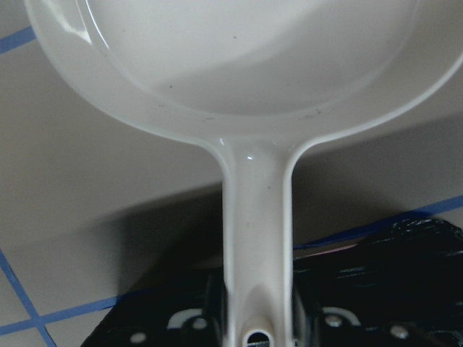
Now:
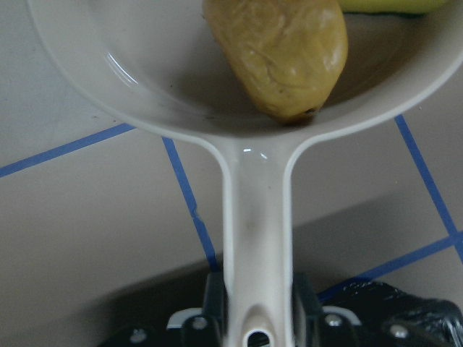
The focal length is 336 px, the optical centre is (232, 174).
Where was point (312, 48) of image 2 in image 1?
out of view
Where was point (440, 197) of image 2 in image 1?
out of view
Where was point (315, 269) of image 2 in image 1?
[363, 199]
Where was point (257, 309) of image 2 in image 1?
moved
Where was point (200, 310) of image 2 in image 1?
on the gripper
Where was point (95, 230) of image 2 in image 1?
[93, 141]
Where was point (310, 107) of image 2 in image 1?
moved
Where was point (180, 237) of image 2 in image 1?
[197, 153]
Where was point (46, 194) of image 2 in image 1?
[27, 93]
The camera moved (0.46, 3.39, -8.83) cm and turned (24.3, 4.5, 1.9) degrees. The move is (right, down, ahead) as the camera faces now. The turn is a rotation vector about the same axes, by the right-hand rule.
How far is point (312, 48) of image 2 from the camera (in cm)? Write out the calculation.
Same point in image 1: out of view, so can't triangulate
Estimated depth ≈ 15.7 cm
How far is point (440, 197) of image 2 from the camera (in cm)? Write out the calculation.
Same point in image 1: out of view, so can't triangulate
Estimated depth ≈ 34.9 cm
